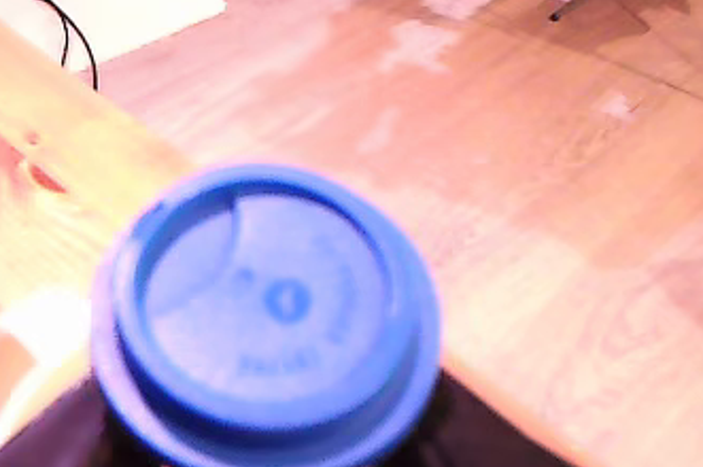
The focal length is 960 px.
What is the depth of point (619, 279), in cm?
133.2
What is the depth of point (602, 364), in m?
1.21
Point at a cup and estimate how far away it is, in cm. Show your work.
Location: (268, 310)
Endpoints: (147, 213), (380, 458)
Span in pixels = sqrt((380 - 147)^2 + (458 - 213)^2) = 338 px
Physical span ≈ 3.4 cm
Distance from the camera = focal length * physical span / span in pixels = 960 * 3.4 / 338 = 9.7 cm
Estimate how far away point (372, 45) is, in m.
1.72
